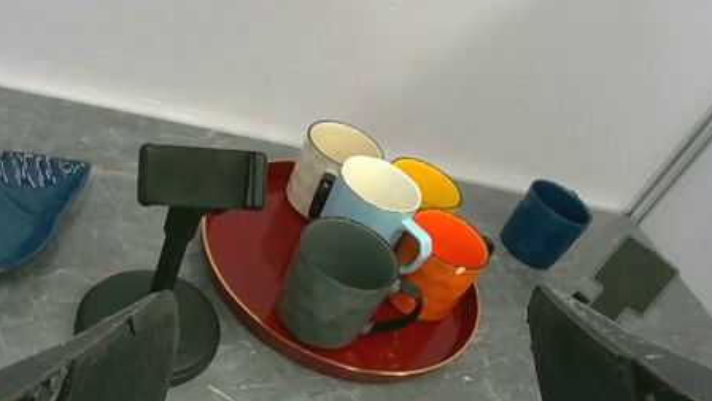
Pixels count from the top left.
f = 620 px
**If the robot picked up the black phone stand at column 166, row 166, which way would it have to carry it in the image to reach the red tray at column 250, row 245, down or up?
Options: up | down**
down

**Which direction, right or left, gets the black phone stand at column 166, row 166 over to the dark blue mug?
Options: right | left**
right

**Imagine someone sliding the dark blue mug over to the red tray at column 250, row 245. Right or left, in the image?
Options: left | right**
left

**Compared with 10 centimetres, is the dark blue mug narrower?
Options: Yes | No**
Yes

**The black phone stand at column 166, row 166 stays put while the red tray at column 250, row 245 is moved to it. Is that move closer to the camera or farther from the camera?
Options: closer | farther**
closer

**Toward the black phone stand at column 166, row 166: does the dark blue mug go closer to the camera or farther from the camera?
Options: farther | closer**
closer

